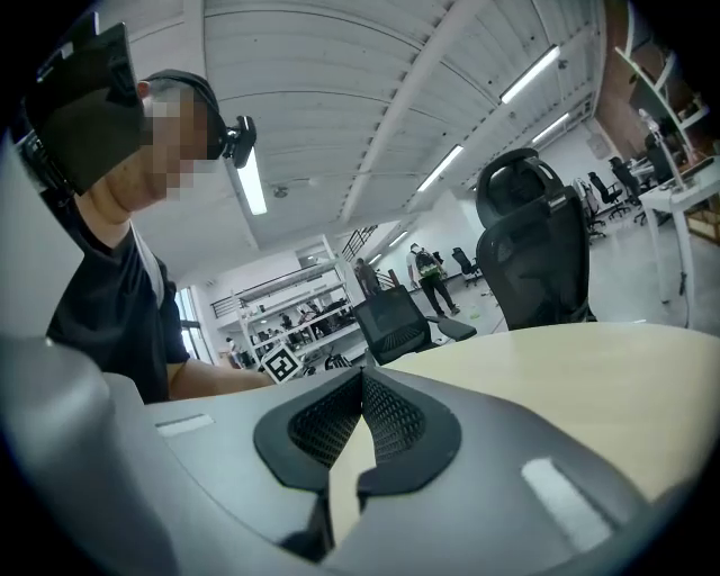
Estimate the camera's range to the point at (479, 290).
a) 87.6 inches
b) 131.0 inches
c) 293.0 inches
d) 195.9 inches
b
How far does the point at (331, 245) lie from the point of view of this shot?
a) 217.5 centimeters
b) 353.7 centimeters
b
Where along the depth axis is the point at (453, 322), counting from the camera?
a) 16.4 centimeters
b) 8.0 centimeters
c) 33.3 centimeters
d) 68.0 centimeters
d
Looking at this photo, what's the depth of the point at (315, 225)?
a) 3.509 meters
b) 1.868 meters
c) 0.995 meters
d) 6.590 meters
a
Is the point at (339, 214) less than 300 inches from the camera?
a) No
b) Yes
b
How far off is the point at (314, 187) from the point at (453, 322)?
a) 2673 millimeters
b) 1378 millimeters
a
